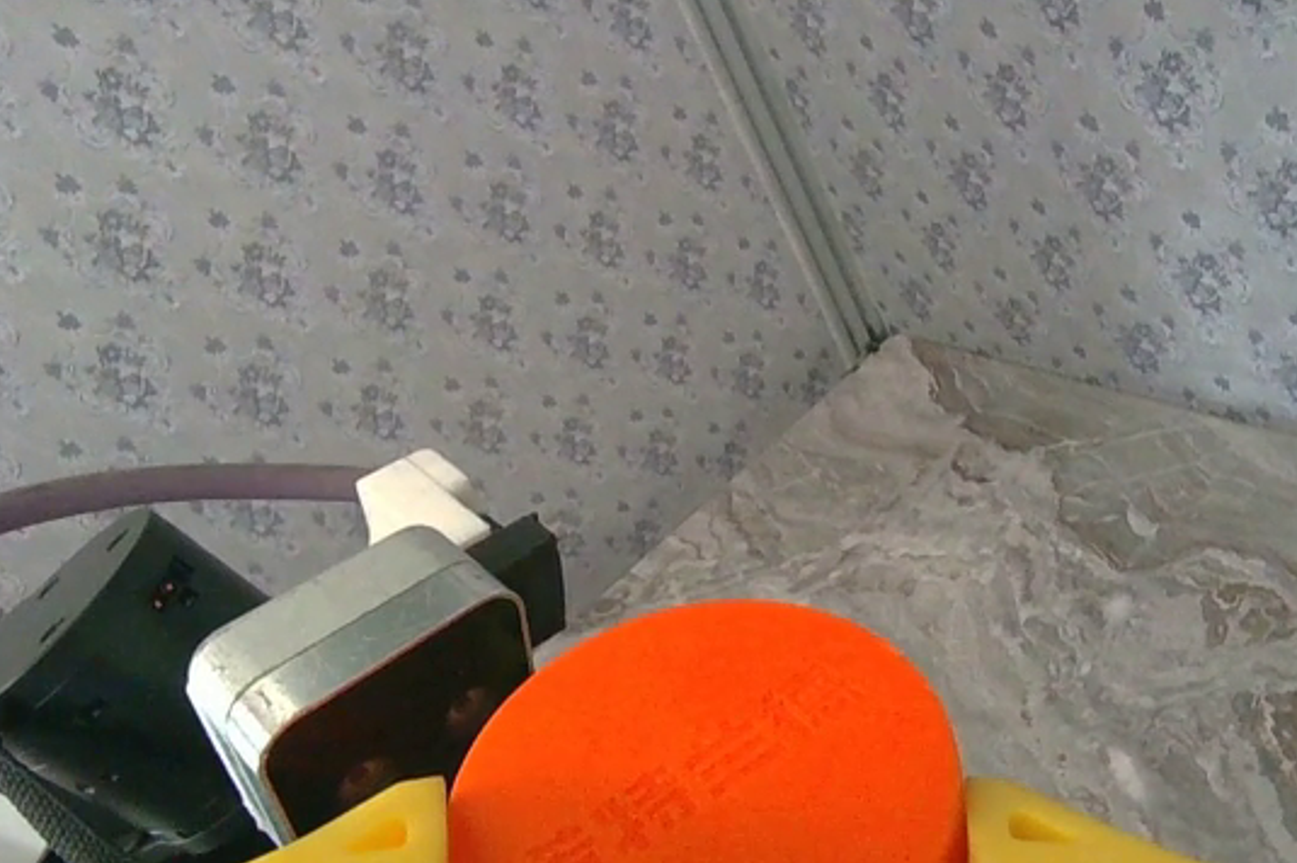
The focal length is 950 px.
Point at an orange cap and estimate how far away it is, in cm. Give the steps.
Pixel: (709, 815)
Edge pixels: (452, 832), (963, 832)
Size in the image = 963 - 452 = 511 px
Real size: about 4.4 cm
Depth = focal length * real size / size in the image = 950 * 4.4 / 511 = 8.2 cm
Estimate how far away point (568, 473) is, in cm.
84.2
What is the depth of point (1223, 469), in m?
0.611
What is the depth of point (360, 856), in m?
0.078
